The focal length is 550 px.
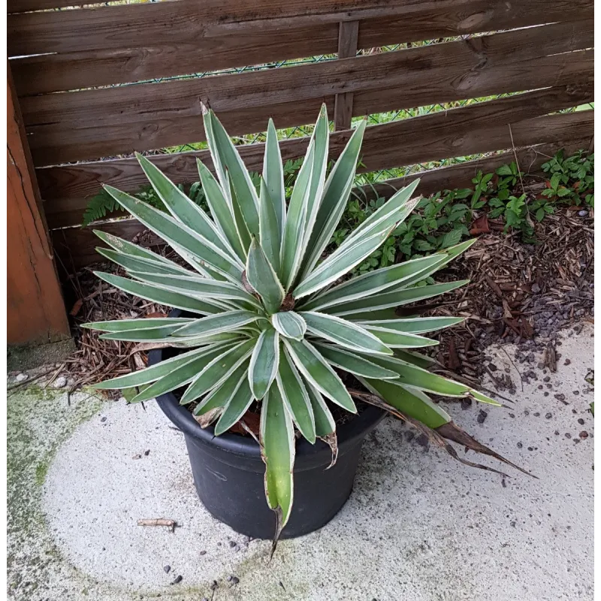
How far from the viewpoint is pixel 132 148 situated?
250 centimetres

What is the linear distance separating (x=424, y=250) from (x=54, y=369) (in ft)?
6.15

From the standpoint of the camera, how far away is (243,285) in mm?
1580

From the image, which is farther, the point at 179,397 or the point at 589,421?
the point at 589,421

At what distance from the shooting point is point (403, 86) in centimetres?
264

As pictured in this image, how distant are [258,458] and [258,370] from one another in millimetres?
311

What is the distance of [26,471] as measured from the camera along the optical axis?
7.32 ft

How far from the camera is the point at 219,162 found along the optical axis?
1586 mm

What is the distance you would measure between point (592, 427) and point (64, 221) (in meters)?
2.56

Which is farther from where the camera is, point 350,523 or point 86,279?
point 86,279

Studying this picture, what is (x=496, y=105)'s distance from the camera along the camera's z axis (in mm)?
2887

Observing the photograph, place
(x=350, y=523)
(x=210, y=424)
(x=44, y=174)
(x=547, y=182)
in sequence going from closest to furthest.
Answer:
(x=210, y=424) < (x=350, y=523) < (x=44, y=174) < (x=547, y=182)

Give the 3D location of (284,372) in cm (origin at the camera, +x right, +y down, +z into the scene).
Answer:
(-5, 20, 158)

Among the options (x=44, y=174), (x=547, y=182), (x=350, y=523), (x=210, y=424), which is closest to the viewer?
(x=210, y=424)

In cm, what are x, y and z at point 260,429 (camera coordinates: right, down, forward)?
(-11, 36, 153)

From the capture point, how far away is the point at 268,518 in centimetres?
192

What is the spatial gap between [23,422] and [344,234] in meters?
1.69

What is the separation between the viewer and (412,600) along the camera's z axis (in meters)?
1.85

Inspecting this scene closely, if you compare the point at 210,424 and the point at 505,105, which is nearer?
the point at 210,424

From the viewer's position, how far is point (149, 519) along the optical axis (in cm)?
207

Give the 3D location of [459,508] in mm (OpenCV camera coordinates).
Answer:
(602, 790, 2100)

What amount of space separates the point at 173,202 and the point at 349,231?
1253 millimetres

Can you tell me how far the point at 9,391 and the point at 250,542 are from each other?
1337 mm
